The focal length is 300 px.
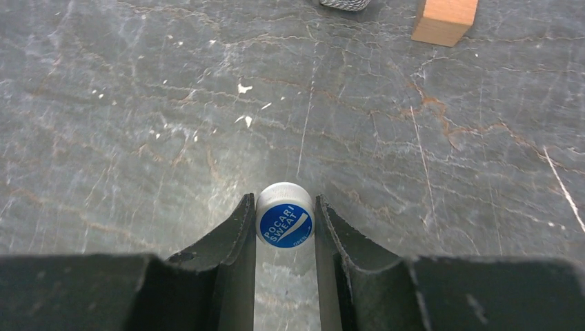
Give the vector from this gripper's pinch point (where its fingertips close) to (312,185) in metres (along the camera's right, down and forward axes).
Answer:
(0.017, -0.003, 0.062)

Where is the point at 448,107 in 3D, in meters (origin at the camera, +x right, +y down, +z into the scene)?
(0.109, -0.041, 0.204)

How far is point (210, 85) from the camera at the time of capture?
0.227m

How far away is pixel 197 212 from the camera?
220mm

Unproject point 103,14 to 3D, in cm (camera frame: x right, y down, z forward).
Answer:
(-15.5, -12.6, 24.4)

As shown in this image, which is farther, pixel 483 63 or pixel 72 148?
pixel 72 148

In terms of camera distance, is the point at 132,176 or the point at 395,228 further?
the point at 132,176

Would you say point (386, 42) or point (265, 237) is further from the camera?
point (386, 42)

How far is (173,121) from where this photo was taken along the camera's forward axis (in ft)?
0.749

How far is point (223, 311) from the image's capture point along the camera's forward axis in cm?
6.1

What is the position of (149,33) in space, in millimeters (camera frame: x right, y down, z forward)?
(-113, -107, 237)

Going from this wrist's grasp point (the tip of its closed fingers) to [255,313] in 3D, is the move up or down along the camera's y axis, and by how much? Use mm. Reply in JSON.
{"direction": "down", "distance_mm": 86}

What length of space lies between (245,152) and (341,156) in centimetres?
6.9

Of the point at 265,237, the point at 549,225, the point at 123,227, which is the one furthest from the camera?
the point at 123,227

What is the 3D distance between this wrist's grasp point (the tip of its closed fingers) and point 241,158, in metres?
0.081

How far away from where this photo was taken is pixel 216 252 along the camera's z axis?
7.8 centimetres

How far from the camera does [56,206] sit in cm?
23.5

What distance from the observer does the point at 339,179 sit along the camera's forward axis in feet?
0.687

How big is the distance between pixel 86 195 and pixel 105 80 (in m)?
0.093

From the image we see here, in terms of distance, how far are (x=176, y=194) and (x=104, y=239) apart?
6.8 cm

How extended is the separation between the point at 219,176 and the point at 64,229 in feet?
0.435

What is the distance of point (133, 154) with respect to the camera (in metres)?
0.230

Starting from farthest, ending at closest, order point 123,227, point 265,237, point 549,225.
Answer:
1. point 123,227
2. point 549,225
3. point 265,237

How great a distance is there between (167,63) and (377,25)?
0.529 ft

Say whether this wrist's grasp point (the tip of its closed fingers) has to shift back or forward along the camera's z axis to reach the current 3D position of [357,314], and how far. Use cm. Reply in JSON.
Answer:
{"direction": "back", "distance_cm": 9.1}

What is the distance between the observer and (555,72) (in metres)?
0.198

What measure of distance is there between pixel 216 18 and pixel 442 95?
0.178m
